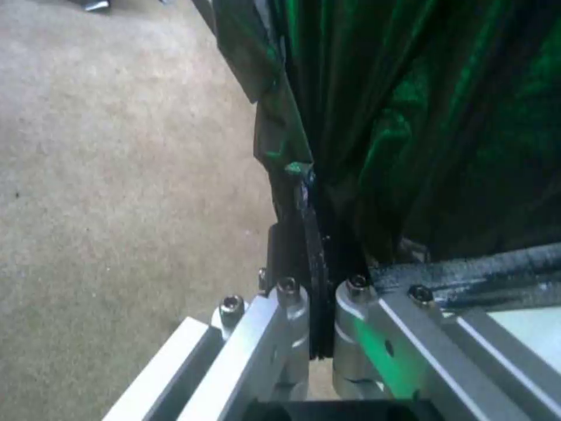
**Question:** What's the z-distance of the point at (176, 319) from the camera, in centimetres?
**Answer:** 39cm

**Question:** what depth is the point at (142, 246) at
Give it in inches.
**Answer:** 17in

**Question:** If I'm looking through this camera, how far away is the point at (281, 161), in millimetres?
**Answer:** 129mm

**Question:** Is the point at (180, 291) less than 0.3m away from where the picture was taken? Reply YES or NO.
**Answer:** NO

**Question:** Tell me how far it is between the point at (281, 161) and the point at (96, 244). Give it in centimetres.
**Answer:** 37cm

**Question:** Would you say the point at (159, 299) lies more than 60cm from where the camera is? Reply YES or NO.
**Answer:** NO

